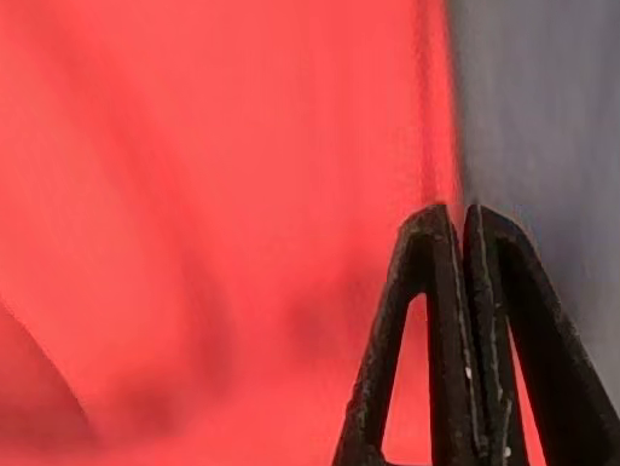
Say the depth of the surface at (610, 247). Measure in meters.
0.148 meters.
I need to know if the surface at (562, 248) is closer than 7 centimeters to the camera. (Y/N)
N.
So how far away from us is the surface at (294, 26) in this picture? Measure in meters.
0.149 meters.
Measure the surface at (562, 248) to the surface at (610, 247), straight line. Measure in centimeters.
0.9 centimeters.
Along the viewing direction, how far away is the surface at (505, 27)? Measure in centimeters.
14.3 centimeters.
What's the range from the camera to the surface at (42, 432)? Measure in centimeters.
17.3 centimeters.
